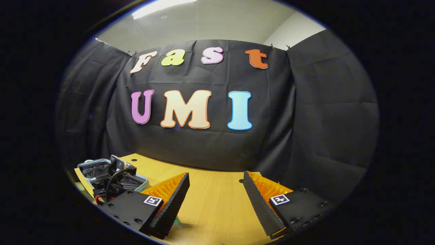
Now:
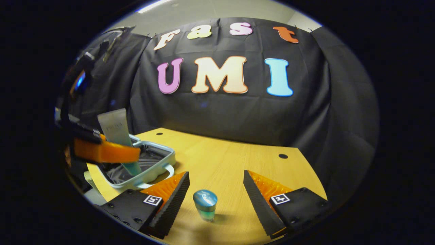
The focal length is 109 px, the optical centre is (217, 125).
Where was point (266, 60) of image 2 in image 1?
[230, 94]
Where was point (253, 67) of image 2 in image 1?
[217, 101]
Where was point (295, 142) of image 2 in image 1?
[256, 168]
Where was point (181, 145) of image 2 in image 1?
[153, 172]
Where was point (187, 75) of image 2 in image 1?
[157, 107]
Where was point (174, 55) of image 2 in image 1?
[146, 83]
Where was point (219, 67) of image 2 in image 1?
[186, 102]
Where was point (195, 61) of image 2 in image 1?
[165, 94]
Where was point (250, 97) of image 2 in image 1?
[212, 132]
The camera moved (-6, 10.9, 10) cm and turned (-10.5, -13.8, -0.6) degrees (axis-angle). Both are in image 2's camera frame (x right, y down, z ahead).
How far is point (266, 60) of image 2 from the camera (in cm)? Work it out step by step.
In image 1: (230, 94)
Lens distortion: too large to triangulate
Estimated depth ≈ 56.0 cm
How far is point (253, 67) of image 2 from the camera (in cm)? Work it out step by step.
In image 1: (217, 101)
Lens distortion: too large to triangulate
Estimated depth ≈ 59.8 cm
